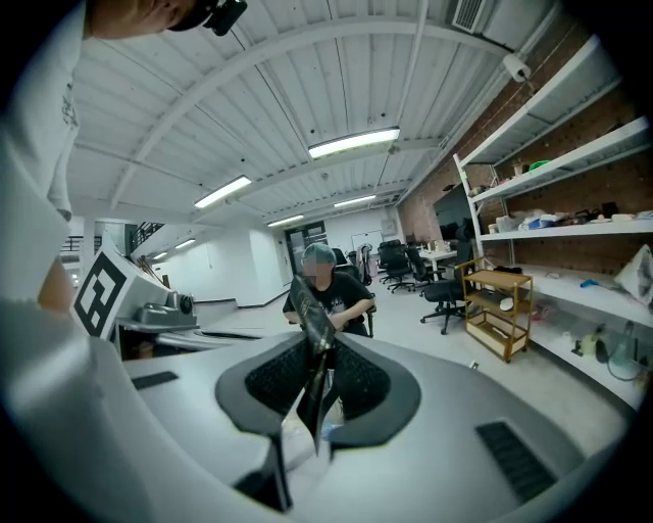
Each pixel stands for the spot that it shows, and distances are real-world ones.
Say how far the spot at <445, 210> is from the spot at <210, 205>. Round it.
4.7 m
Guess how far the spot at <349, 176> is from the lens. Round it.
3.4 m
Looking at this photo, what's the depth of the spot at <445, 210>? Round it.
2.1 m
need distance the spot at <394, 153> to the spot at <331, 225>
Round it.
2.9 m
